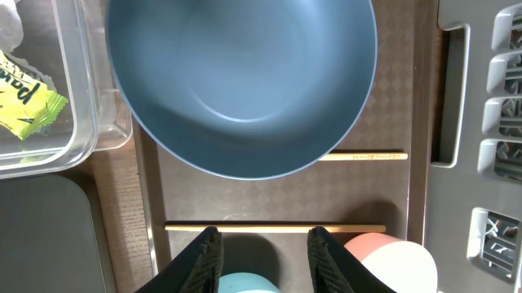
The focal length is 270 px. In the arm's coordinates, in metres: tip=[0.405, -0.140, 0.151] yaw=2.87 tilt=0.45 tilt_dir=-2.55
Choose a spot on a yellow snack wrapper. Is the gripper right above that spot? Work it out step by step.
Yellow snack wrapper: pixel (31, 104)
Going straight down, the gripper lands at: (218, 175)
Offset right in the picture ~ -0.119 m
Offset up in the picture ~ 0.051 m
Picture right, in the arm's axes = (cos(yaw), sin(yaw)) = (cos(2.87), sin(2.87)) = (-0.963, 0.268)
Picture up, in the arm's axes = (-sin(yaw), cos(yaw)) = (-0.268, -0.963)
Move = offset right * picture right + offset up * picture up = -0.119 * (-0.963, 0.268) + 0.051 * (-0.268, -0.963) = (0.101, -0.081) m
Goal = tip + move = (0.405, -0.140) + (0.101, -0.081) = (0.506, -0.221) m
Length of the move = sqrt(0.101**2 + (-0.081)**2) = 0.129 m
Lined up (within 0.02 m)? 0.129 >= 0.02, so no
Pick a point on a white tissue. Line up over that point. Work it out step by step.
White tissue: pixel (11, 40)
Going straight down, the gripper lands at: (218, 175)
Offset right in the picture ~ -0.138 m
Offset up in the picture ~ 0.096 m
Picture right, in the arm's axes = (cos(yaw), sin(yaw)) = (cos(2.87), sin(2.87)) = (-0.963, 0.268)
Picture up, in the arm's axes = (-sin(yaw), cos(yaw)) = (-0.268, -0.963)
Move = offset right * picture right + offset up * picture up = -0.138 * (-0.963, 0.268) + 0.096 * (-0.268, -0.963) = (0.107, -0.129) m
Goal = tip + move = (0.405, -0.140) + (0.107, -0.129) = (0.512, -0.269) m
Length of the move = sqrt(0.107**2 + (-0.129)**2) = 0.168 m
Lined up before the move (within 0.02 m)? 0.168 >= 0.02, so no
